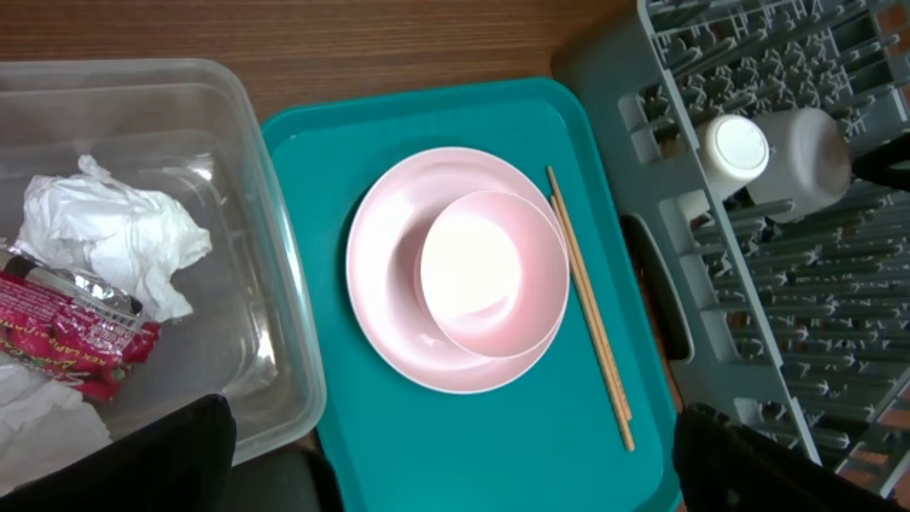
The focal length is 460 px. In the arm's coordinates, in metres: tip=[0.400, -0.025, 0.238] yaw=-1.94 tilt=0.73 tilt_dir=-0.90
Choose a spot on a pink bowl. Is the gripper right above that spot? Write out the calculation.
Pink bowl: at (494, 262)
Going straight down, the gripper lands at: (306, 355)
Error right in the image: about 0.140 m
Error up in the image: about 0.073 m
Image right, in the arm's axes = (cos(yaw), sin(yaw)) = (cos(-1.94), sin(-1.94)) = (-0.361, -0.933)
Image up, in the arm's axes = (-sin(yaw), cos(yaw)) = (0.933, -0.361)
Move = error right * image right + error up * image up = 0.140 * (-0.361, -0.933) + 0.073 * (0.933, -0.361) = (0.018, -0.157) m
Goal = tip + move = (0.400, -0.025) + (0.018, -0.157) = (0.418, -0.182) m
Distance to move = sqrt(0.018^2 + (-0.157)^2) = 0.158 m
Lined up (within 0.02 m)? 0.158 >= 0.02, so no
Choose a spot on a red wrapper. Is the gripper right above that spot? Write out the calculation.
Red wrapper: at (67, 336)
Going straight down, the gripper lands at: (306, 355)
Error right in the image: about -0.120 m
Error up in the image: about 0.014 m
Image right, in the arm's axes = (cos(yaw), sin(yaw)) = (cos(-1.94), sin(-1.94)) = (-0.361, -0.933)
Image up, in the arm's axes = (-sin(yaw), cos(yaw)) = (0.933, -0.361)
Move = error right * image right + error up * image up = -0.120 * (-0.361, -0.933) + 0.014 * (0.933, -0.361) = (0.056, 0.107) m
Goal = tip + move = (0.400, -0.025) + (0.056, 0.107) = (0.456, 0.082) m
Distance to move = sqrt(0.056^2 + 0.107^2) = 0.121 m
Lined up (within 0.02 m)? 0.121 >= 0.02, so no
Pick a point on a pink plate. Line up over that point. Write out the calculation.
Pink plate: at (447, 172)
Going straight down, the gripper lands at: (306, 355)
Error right in the image: about 0.096 m
Error up in the image: about 0.139 m
Image right, in the arm's axes = (cos(yaw), sin(yaw)) = (cos(-1.94), sin(-1.94)) = (-0.361, -0.933)
Image up, in the arm's axes = (-sin(yaw), cos(yaw)) = (0.933, -0.361)
Move = error right * image right + error up * image up = 0.096 * (-0.361, -0.933) + 0.139 * (0.933, -0.361) = (0.095, -0.140) m
Goal = tip + move = (0.400, -0.025) + (0.095, -0.140) = (0.495, -0.165) m
Distance to move = sqrt(0.095^2 + (-0.140)^2) = 0.169 m
Lined up to begin with (within 0.02 m)? 0.169 >= 0.02, so no
